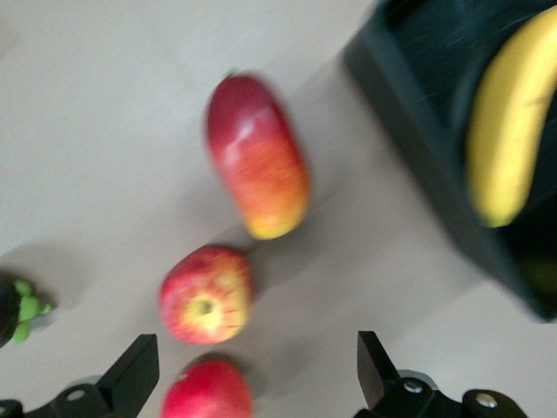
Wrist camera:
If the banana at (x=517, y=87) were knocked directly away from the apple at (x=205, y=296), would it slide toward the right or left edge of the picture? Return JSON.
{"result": "right"}
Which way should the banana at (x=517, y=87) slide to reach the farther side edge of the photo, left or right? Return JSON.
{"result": "left"}
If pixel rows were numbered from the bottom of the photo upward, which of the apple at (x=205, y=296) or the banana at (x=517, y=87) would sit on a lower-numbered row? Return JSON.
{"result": "the apple"}
